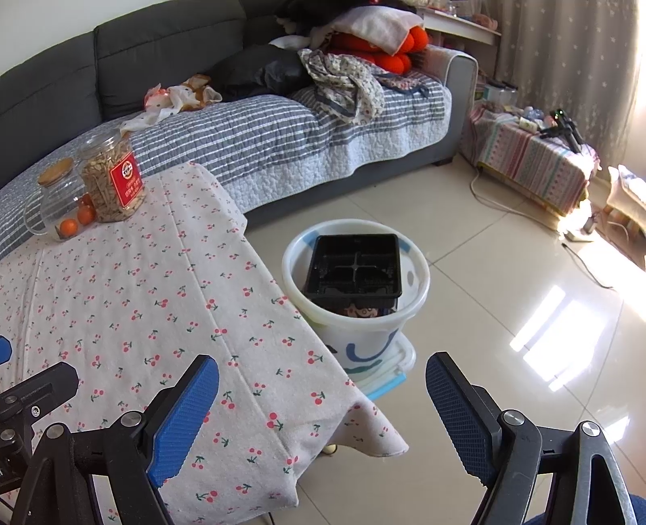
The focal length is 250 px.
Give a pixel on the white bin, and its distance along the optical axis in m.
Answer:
(355, 323), 0.305 m

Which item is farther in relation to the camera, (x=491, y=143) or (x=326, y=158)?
(x=491, y=143)

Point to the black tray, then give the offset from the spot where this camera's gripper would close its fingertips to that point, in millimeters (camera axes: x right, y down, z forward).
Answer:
[355, 266], offset (39, -42, 242)

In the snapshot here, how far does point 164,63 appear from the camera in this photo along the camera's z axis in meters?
0.73

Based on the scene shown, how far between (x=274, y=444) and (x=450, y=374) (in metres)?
0.18

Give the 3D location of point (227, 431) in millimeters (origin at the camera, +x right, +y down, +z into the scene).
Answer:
(-81, 134, 213)

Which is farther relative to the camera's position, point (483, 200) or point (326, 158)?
point (483, 200)

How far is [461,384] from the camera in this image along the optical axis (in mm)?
84

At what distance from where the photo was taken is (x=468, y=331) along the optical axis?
64.9 cm

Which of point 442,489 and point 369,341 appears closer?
point 369,341

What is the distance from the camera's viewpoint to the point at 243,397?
236mm

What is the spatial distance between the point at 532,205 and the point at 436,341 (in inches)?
36.88

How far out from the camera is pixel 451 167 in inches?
48.98

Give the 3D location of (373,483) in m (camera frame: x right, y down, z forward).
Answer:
(0.091, 0.389, 0.433)

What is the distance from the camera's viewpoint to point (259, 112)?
645mm

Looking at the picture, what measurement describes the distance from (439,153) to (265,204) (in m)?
0.82

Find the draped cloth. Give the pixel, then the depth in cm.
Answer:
(141, 303), 30.4 cm

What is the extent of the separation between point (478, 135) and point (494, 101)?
0.25 m

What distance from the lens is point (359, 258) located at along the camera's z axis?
0.39 meters

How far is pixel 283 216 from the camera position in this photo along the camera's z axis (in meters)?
0.92
